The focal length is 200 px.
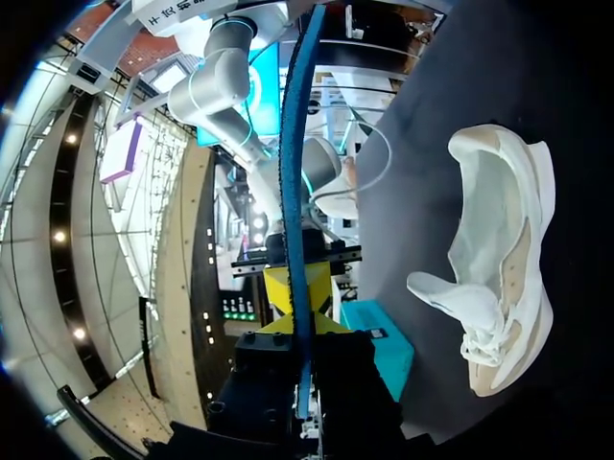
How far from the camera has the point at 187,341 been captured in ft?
15.64

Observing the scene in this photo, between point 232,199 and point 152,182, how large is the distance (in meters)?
2.72

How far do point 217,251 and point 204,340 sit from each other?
3129 mm

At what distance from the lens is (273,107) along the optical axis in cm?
118.2

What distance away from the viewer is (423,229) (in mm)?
385

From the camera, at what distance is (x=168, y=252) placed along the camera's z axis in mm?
5011

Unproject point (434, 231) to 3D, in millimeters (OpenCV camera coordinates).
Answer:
(254, -7, 343)

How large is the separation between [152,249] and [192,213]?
1700 mm

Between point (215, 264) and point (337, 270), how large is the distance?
710.0 centimetres

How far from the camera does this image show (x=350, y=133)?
3.90m

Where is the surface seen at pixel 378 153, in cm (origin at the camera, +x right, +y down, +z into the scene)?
(25.5, -28.2, 63.5)

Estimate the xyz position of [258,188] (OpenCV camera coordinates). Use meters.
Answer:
(-0.085, -0.085, 0.356)

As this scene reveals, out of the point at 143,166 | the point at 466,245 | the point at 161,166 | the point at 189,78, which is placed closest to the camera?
the point at 466,245

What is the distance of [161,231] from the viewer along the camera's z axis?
4.96 m

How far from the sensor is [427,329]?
0.34m

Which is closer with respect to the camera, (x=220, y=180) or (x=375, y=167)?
(x=375, y=167)

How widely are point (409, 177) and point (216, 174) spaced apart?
6.86m

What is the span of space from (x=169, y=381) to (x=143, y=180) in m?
5.68

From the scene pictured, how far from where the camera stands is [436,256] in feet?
1.10

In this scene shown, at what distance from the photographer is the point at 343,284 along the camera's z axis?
8.391 feet

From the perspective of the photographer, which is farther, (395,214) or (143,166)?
(143,166)

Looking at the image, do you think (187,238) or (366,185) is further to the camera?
(187,238)

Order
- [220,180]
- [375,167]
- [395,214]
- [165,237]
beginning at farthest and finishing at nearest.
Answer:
1. [220,180]
2. [165,237]
3. [375,167]
4. [395,214]
